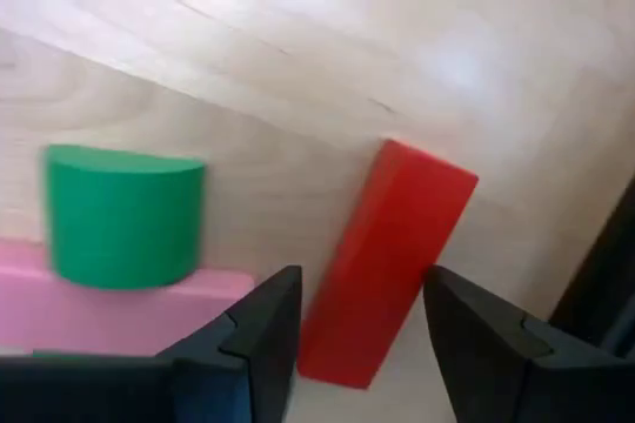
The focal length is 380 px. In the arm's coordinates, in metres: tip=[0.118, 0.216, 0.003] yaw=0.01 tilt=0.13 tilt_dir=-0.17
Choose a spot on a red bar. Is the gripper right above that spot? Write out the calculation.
Red bar: pixel (386, 259)
Going straight down, the gripper lands at: (362, 271)
Gap right in the picture ≈ 0.007 m
Gap up in the picture ≈ 0.004 m
Picture right, in the arm's axes = (cos(yaw), sin(yaw)) = (cos(0.01), sin(0.01)) = (1.000, 0.010)
Picture up, in the arm's axes = (-sin(yaw), cos(yaw)) = (-0.010, 1.000)
Move = gap right × picture right + gap up × picture up = 0.007 × (1.000, 0.010) + 0.004 × (-0.010, 1.000) = (0.007, 0.004) m
Goal = tip + move = (0.118, 0.216) + (0.007, 0.004) = (0.125, 0.220) m
Length of the move = √(0.007² + 0.004²) = 0.008 m
Lined up (within 0.02 m)? 0.008 < 0.02, so yes
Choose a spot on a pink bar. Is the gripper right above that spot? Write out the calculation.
Pink bar: pixel (78, 308)
Going straight down, the gripper lands at: (362, 271)
Gap right in the picture ≈ -0.081 m
Gap up in the picture ≈ -0.006 m
Picture right, in the arm's axes = (cos(yaw), sin(yaw)) = (cos(0.01), sin(0.01)) = (1.000, 0.010)
Picture up, in the arm's axes = (-sin(yaw), cos(yaw)) = (-0.010, 1.000)
Move = gap right × picture right + gap up × picture up = -0.081 × (1.000, 0.010) + (-0.006) × (-0.010, 1.000) = (-0.081, -0.007) m
Goal = tip + move = (0.118, 0.216) + (-0.081, -0.007) = (0.037, 0.209) m
Length of the move = √((-0.081)² + (-0.007)²) = 0.081 m
Lined up (within 0.02 m)? 0.081 ≥ 0.02, so no
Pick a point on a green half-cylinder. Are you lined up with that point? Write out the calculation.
Green half-cylinder: pixel (125, 216)
Going straight down, the gripper lands at: (362, 271)
Gap right in the picture ≈ -0.063 m
Gap up in the picture ≈ 0.022 m
Picture right, in the arm's axes = (cos(yaw), sin(yaw)) = (cos(0.01), sin(0.01)) = (1.000, 0.010)
Picture up, in the arm's axes = (-sin(yaw), cos(yaw)) = (-0.010, 1.000)
Move = gap right × picture right + gap up × picture up = -0.063 × (1.000, 0.010) + 0.022 × (-0.010, 1.000) = (-0.063, 0.021) m
Goal = tip + move = (0.118, 0.216) + (-0.063, 0.021) = (0.055, 0.237) m
Length of the move = √((-0.063)² + 0.021²) = 0.066 m
Lined up (within 0.02 m)? 0.066 ≥ 0.02, so no
